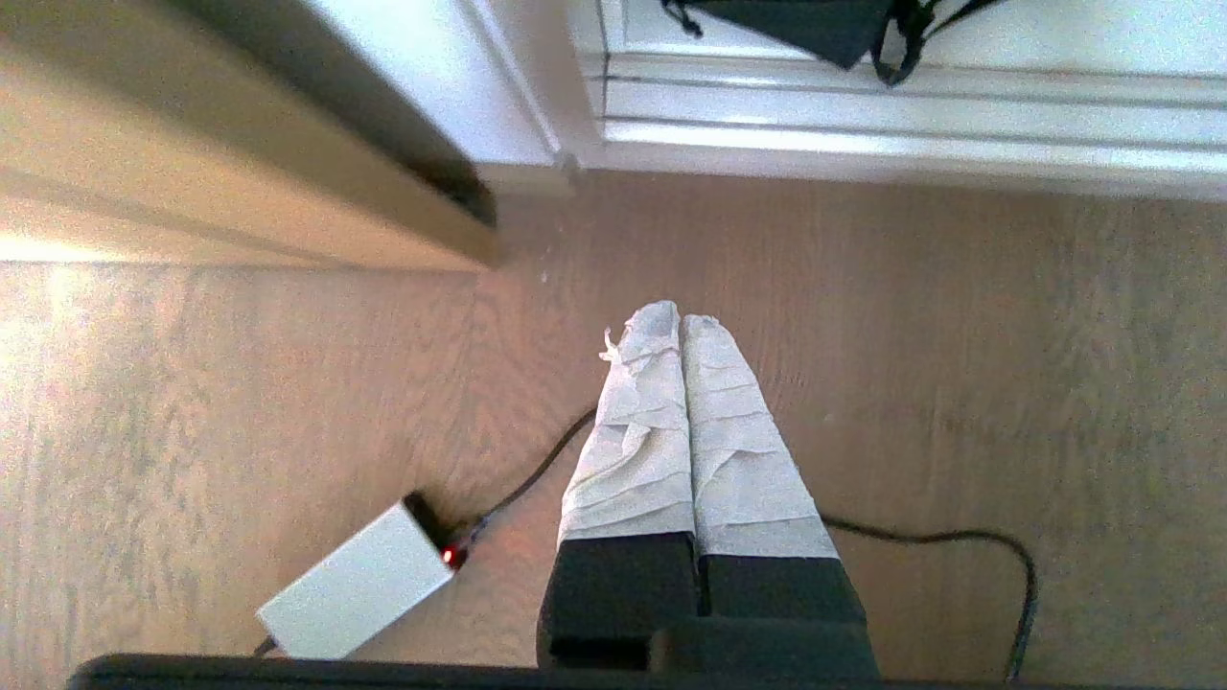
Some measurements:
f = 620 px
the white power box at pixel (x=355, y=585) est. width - 10.2 centimeters
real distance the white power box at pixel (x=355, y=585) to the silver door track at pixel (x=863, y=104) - 73.8 centimeters
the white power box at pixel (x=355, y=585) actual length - 22.0 centimeters
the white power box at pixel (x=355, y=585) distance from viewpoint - 67.3 centimeters
